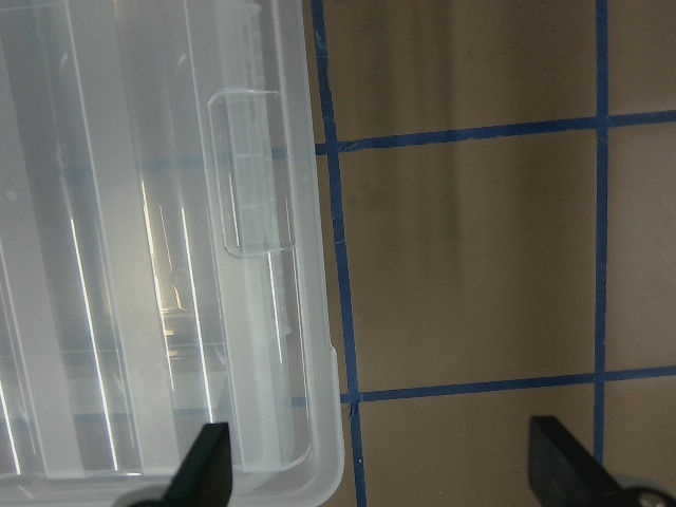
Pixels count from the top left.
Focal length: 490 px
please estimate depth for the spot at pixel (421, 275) 45 cm
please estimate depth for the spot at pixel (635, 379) 47 cm
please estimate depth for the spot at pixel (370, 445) 48 cm
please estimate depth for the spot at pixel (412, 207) 44 cm
